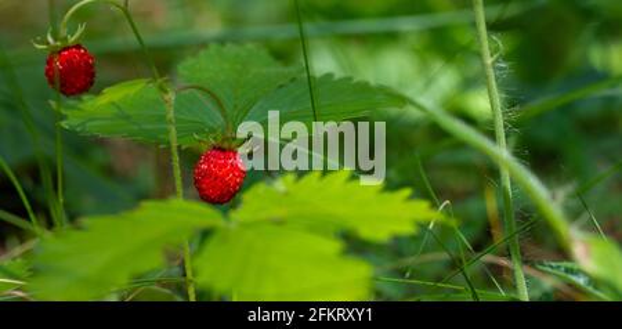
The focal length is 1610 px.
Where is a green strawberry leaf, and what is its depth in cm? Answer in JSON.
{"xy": [235, 93], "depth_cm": 45.2}
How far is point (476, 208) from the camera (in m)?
0.61
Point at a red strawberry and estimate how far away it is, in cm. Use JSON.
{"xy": [219, 174], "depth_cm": 39.4}
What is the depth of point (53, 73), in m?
0.42
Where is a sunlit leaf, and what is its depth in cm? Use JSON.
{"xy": [337, 205], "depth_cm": 32.6}
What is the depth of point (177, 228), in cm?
31.7
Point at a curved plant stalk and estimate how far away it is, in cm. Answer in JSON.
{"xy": [512, 169], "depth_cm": 31.1}
